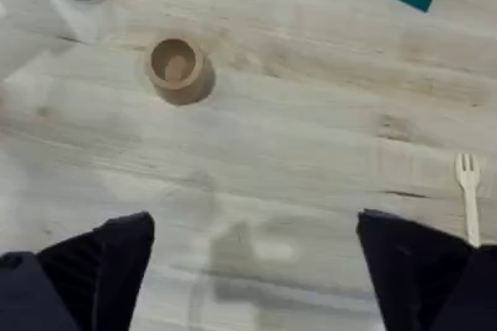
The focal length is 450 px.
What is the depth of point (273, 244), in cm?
48.3
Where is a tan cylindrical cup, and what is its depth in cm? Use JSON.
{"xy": [180, 73], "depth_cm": 46.9}
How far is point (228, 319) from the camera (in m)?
0.474
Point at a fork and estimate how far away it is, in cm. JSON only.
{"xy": [466, 166], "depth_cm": 49.7}
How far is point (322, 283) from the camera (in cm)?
48.2
